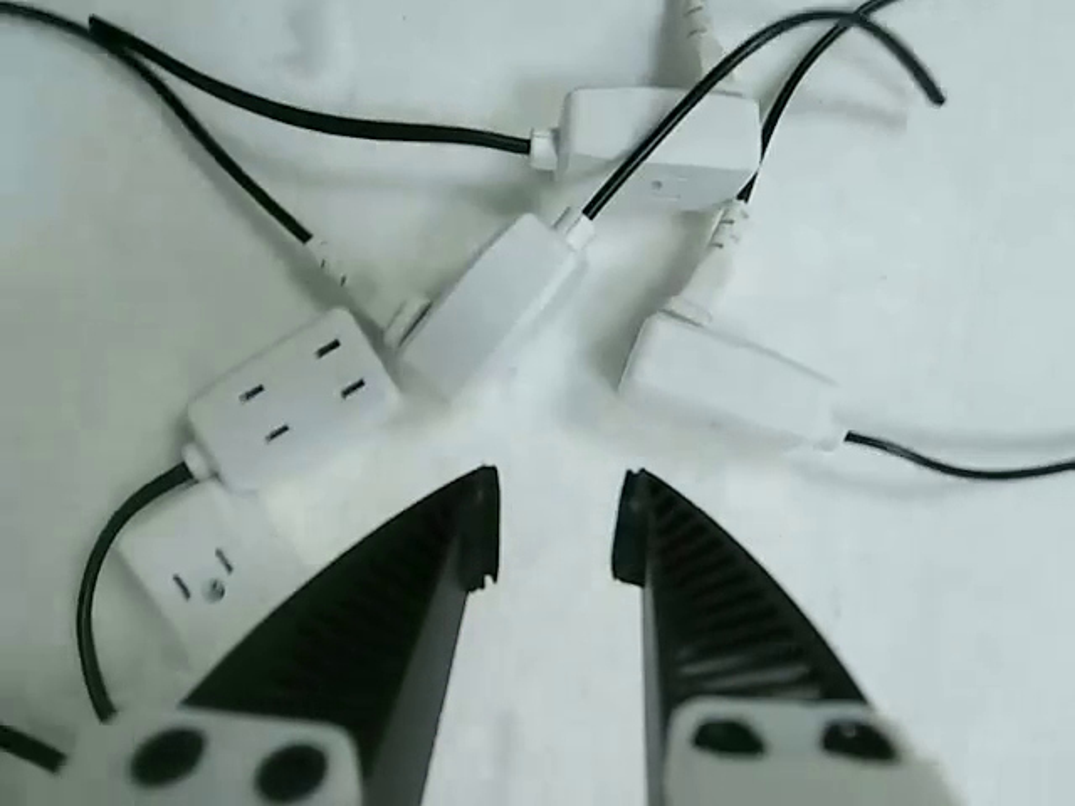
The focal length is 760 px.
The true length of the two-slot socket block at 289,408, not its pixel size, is 52mm.
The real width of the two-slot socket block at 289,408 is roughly 32mm.
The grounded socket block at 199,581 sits 187mm from the camera.
